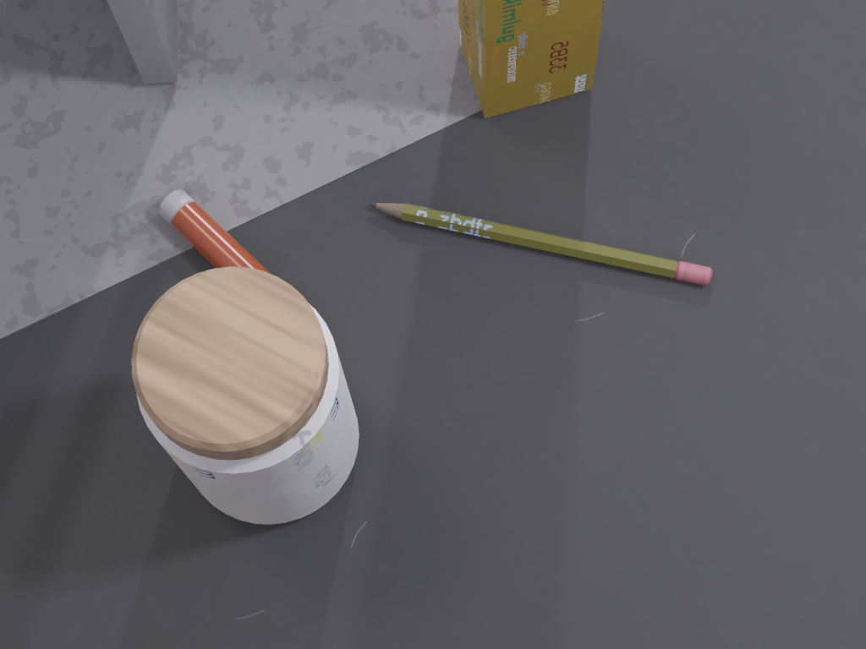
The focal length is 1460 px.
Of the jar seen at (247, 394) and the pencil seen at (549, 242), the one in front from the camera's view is the jar.
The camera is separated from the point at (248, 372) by 459 mm.
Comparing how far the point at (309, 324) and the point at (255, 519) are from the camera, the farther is the point at (255, 519).
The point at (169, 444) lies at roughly 471 mm from the camera.
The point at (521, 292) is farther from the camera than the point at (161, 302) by 113 mm.
